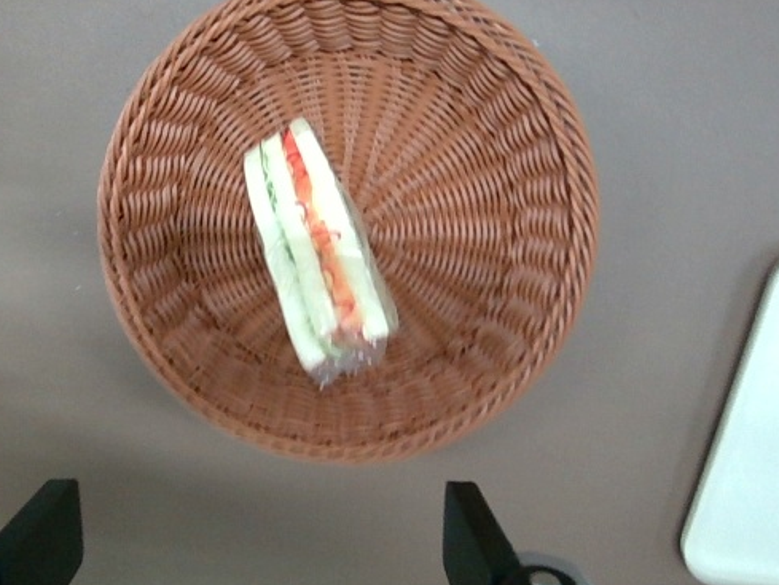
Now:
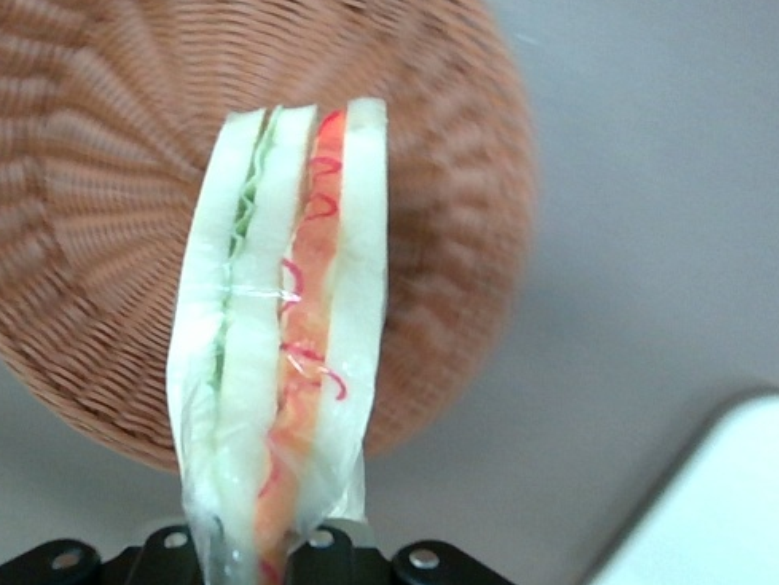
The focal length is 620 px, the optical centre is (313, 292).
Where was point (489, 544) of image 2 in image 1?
[624, 444]
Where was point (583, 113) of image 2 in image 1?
[595, 83]
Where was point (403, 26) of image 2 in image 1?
[452, 61]
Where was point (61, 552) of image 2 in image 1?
on the gripper
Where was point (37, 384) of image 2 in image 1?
[238, 429]
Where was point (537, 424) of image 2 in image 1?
[633, 332]
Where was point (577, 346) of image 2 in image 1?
[644, 260]
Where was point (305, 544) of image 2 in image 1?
on the gripper
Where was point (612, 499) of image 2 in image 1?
[710, 372]
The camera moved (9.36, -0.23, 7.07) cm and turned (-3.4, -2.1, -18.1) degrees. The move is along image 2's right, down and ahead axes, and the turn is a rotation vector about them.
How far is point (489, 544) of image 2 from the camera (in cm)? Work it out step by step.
Match in image 1: (624, 444)
Lens distortion: small
Corrected for the turn = (624, 444) rotated by (3.4, 2.1, 18.1) degrees = (590, 501)
Parallax in x = 590 - 489 = 101 px
Pixels from centre = 590 - 313 = 277 px
Depth = (focal length * move right - pixels from centre * move ahead) / parallax = (620 * 9.36 - 277 * 7.07) / 101 = (5803.2 - 1958.39) / 101 = 3844.81 / 101 = 38.1 cm
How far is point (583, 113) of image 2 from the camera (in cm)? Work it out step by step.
Match in image 1: (595, 83)
Lens distortion: small
Corrected for the turn = (595, 83) rotated by (3.4, 2.1, 18.1) degrees = (687, 144)
Parallax in x = 687 - 583 = 104 px
Pixels from centre = 687 - 313 = 374 px
Depth = (focal length * move right - pixels from centre * move ahead) / parallax = (620 * 9.36 - 374 * 7.07) / 104 = (5803.2 - 2644.18) / 104 = 3159.02 / 104 = 30.4 cm
